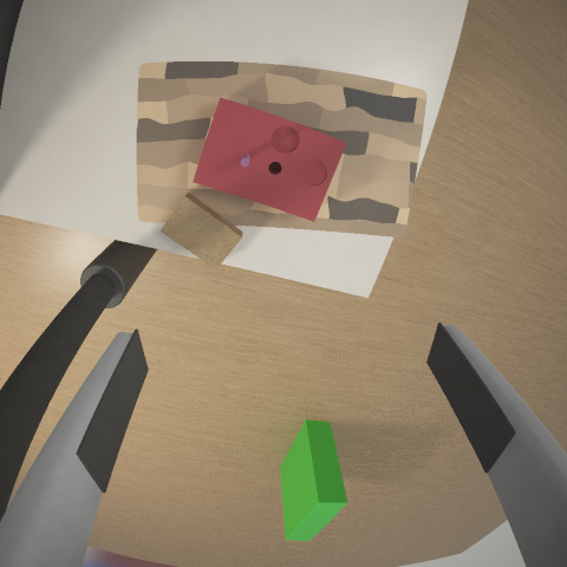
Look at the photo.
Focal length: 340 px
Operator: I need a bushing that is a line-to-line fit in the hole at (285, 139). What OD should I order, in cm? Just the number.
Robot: 4
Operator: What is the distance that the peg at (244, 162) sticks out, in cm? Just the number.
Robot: 6
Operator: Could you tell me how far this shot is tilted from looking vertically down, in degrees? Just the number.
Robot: 27
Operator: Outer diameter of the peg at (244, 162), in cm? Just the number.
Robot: 1
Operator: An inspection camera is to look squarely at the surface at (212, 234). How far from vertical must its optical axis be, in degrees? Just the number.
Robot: 0
